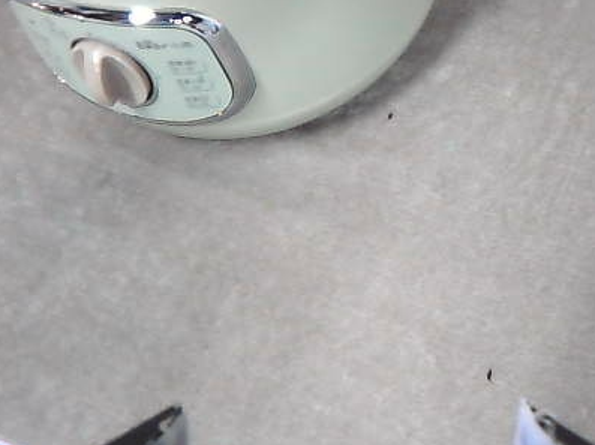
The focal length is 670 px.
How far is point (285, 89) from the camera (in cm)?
34.8
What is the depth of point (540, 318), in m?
0.340
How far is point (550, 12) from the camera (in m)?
0.405
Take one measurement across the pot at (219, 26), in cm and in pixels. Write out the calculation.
Real size: about 20.4 cm
Opposite edges: (27, 37), (412, 37)
Size in the image = 412 - 27 = 385 px
